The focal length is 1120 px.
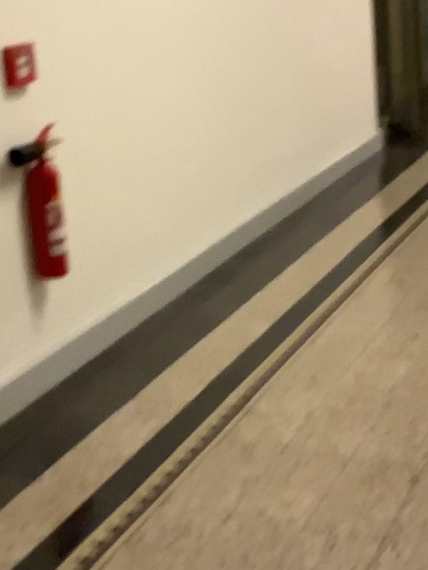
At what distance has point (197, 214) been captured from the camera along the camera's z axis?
4936 millimetres

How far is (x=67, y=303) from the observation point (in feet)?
13.4

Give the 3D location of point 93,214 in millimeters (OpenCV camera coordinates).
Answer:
(-458, -264, 4240)

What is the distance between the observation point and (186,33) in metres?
4.75

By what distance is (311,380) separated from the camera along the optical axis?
376 cm

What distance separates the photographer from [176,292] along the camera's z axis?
473 centimetres

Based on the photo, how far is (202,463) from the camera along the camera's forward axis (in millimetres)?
3241

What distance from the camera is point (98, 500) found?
10.1ft

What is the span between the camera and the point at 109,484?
3.15 meters

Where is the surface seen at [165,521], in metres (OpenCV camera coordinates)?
(-0.13, 0.60, 2.95)

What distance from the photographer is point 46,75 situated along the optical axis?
386cm
